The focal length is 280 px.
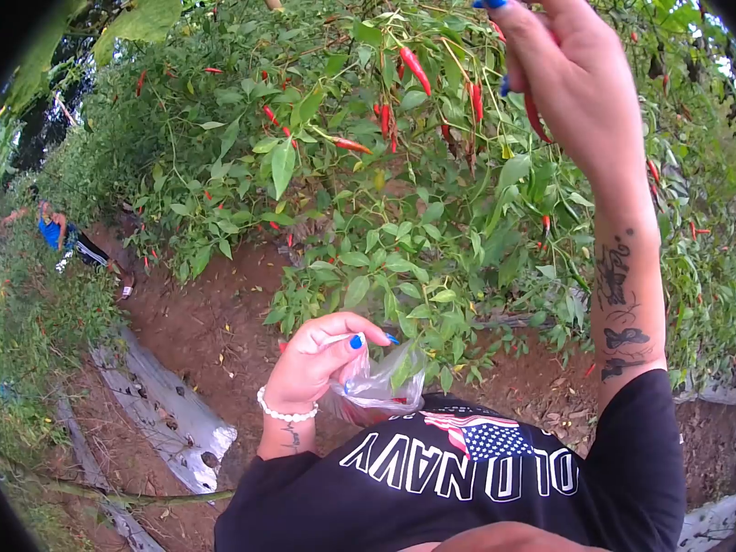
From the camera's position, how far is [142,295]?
2.132 metres

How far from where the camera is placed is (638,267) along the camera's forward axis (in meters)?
0.109

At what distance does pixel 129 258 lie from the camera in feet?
8.158

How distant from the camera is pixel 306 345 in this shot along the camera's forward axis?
0.235 metres

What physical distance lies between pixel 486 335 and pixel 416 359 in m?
0.489

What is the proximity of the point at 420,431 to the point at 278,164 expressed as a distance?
28.3 centimetres

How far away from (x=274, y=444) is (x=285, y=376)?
0.121 m

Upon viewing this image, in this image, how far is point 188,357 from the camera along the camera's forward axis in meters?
1.601

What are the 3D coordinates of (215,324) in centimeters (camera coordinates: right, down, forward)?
(-107.8, 32.6, 175.5)

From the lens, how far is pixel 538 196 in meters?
0.271

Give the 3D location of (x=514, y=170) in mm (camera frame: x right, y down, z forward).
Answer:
(125, -93, 207)

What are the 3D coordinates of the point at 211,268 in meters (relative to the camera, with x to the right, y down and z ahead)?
(-1.200, -0.069, 1.917)

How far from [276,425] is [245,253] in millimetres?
1744

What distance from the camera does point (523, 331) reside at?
1.265 m

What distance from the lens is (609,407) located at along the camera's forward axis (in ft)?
0.542

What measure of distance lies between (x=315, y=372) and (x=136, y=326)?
8.046ft

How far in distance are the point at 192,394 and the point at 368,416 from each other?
5.273 feet

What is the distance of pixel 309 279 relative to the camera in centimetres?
50.3
